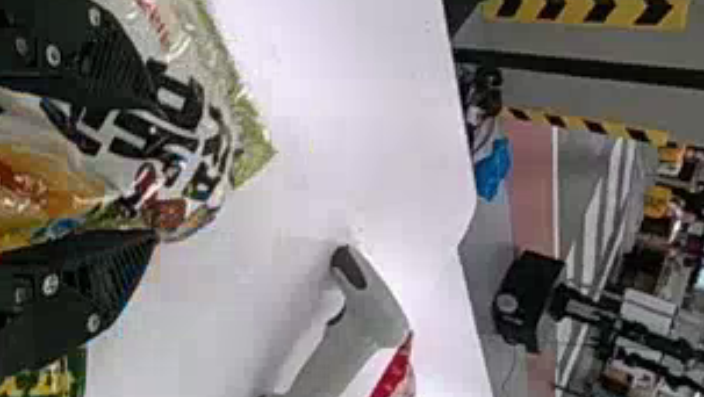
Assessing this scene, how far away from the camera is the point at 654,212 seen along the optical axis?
9.939 metres

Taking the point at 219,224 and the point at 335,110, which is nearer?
the point at 219,224

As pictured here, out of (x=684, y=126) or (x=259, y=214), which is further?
(x=684, y=126)

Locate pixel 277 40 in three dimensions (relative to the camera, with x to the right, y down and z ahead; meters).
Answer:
(-0.052, -0.109, 0.340)

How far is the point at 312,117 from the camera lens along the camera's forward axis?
393mm

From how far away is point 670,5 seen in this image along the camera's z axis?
1946 millimetres

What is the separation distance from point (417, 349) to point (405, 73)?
0.506 meters

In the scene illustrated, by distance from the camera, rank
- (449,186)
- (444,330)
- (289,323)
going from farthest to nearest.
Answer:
(444,330)
(449,186)
(289,323)

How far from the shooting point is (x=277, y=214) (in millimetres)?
390

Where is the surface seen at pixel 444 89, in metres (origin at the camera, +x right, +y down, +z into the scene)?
(0.102, -0.122, 0.562)

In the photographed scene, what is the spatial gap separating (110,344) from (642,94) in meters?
2.483

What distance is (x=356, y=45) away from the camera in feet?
1.352

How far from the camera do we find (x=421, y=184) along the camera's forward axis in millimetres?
579

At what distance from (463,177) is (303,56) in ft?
1.173

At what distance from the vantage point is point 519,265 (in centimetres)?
383.6

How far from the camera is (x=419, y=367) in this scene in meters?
0.869

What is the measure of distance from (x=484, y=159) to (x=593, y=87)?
2.083ft

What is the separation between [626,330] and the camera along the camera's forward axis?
3445 mm

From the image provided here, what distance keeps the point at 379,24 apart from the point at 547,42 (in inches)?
84.86

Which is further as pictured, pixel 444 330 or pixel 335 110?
pixel 444 330

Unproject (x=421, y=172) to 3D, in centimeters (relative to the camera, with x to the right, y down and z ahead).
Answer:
(7.7, -2.9, 57.0)

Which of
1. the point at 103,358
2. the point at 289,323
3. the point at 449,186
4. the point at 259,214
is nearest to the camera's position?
the point at 103,358

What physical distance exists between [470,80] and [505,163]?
2.319ft
